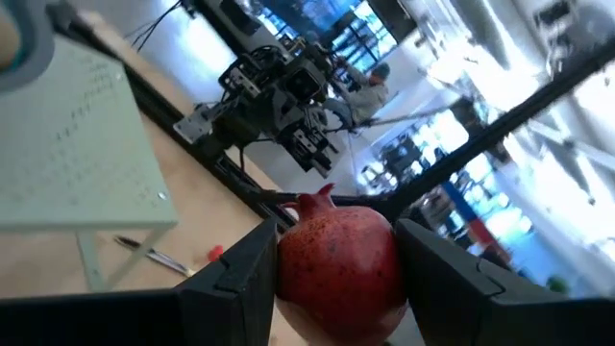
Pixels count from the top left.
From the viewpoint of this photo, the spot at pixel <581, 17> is 307 centimetres away.
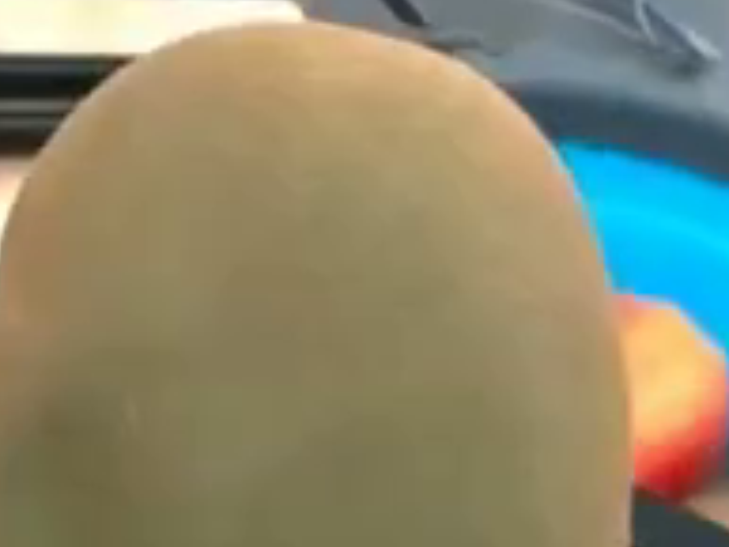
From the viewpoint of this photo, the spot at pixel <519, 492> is 8 centimetres away.
